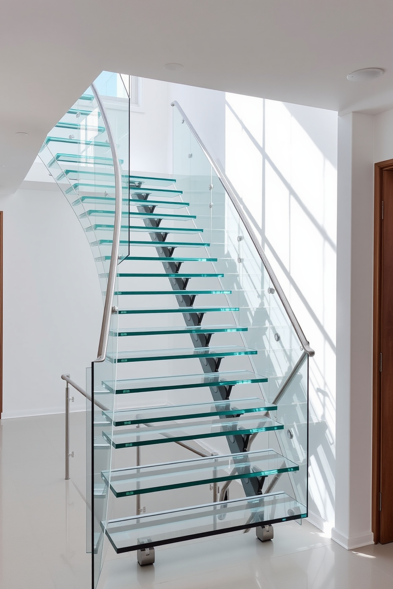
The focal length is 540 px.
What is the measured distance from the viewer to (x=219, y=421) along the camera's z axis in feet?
13.6

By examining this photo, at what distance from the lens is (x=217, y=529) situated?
3369 millimetres

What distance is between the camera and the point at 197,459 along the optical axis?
13.0 ft

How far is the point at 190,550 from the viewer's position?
3805 millimetres

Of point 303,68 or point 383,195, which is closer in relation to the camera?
point 303,68

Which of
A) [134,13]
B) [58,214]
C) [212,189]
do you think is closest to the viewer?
[134,13]

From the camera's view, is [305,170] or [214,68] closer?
[214,68]

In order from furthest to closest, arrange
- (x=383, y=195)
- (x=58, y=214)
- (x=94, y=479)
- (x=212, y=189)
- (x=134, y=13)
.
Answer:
(x=58, y=214) → (x=212, y=189) → (x=383, y=195) → (x=94, y=479) → (x=134, y=13)

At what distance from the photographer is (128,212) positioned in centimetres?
410

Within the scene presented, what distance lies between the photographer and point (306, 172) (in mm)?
4477

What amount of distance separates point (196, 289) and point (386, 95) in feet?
11.4

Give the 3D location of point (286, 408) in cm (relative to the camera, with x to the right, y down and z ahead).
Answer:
(68, 86, 407)

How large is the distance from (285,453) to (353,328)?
42.1 inches

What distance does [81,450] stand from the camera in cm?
618

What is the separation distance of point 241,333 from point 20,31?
3.07 m

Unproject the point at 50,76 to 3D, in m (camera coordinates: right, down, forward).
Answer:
(-0.85, -1.27, 3.17)

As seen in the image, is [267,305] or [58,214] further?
[58,214]

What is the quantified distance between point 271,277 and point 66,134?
2.40 m

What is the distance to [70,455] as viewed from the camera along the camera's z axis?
17.1 ft

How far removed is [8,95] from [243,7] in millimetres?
1815

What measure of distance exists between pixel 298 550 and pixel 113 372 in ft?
5.98

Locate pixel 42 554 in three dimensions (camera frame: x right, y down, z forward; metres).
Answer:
(-1.07, 1.81, 3.76)

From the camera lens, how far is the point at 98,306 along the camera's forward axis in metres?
8.20
